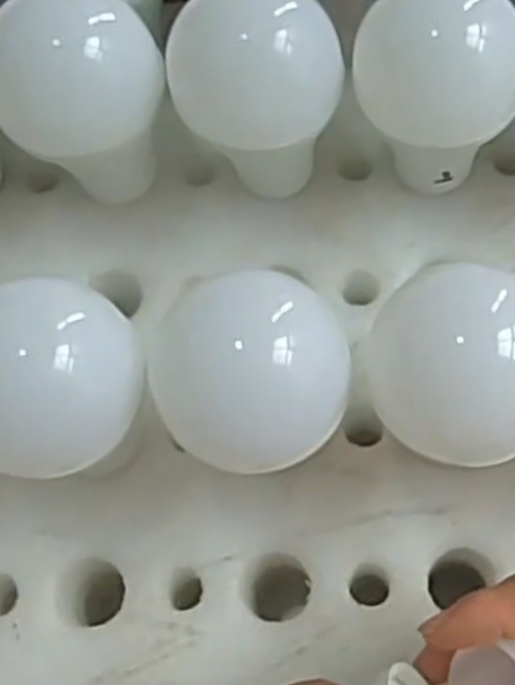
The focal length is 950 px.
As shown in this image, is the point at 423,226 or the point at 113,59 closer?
the point at 113,59

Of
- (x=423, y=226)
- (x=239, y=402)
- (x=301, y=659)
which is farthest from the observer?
(x=423, y=226)

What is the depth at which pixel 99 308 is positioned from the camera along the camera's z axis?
0.327 metres

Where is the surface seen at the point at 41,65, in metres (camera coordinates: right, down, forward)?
(-0.078, -0.102, 0.356)

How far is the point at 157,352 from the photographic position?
1.013 feet

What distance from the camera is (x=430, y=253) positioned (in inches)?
15.97

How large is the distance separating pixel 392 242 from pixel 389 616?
156mm

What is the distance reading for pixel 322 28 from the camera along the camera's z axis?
356 millimetres

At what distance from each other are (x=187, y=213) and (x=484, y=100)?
14.3cm

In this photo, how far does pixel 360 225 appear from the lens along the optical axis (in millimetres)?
414

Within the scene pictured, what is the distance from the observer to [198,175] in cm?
43.0

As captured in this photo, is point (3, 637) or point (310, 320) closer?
point (310, 320)

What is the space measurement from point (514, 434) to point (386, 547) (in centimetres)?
8.3

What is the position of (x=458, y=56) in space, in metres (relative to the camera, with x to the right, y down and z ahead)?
(0.074, -0.105, 0.344)

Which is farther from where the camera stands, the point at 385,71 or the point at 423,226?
the point at 423,226

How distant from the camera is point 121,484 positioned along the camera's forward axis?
377 mm

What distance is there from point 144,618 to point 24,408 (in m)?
0.104

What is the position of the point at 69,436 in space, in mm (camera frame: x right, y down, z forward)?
(-59, 30, 311)

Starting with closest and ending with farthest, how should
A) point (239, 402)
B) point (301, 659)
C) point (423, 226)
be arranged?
1. point (239, 402)
2. point (301, 659)
3. point (423, 226)

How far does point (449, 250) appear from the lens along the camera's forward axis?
0.405m

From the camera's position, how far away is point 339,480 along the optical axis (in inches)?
14.46

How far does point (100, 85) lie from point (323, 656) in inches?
8.84
